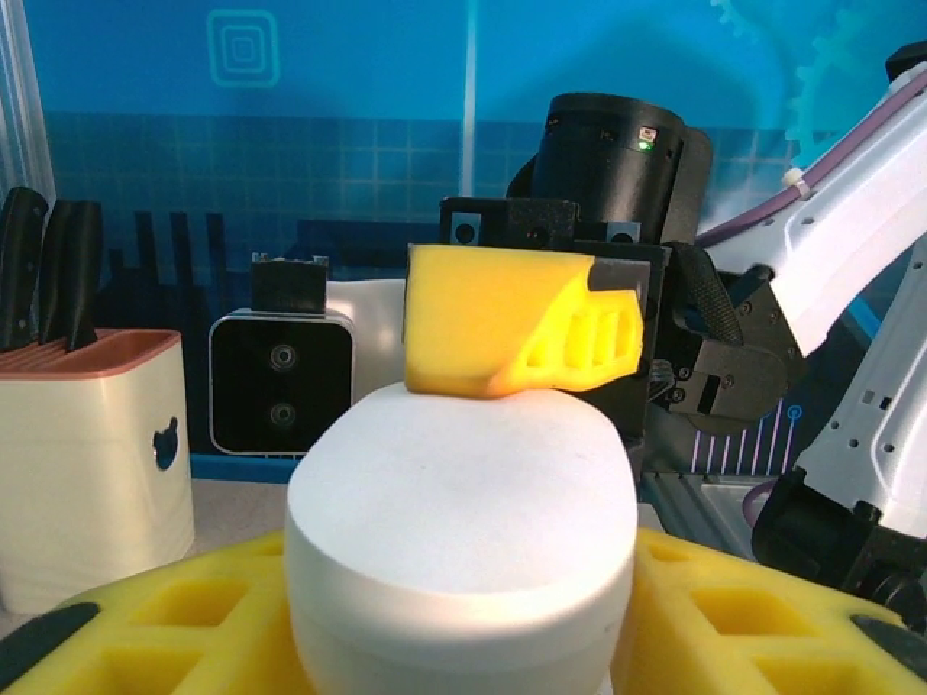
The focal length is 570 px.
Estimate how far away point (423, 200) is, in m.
0.631
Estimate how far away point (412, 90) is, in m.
0.603
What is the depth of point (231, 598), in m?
0.068
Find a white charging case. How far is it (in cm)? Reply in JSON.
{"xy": [458, 550], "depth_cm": 5.6}
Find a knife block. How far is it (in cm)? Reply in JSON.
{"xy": [94, 449], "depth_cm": 40.2}
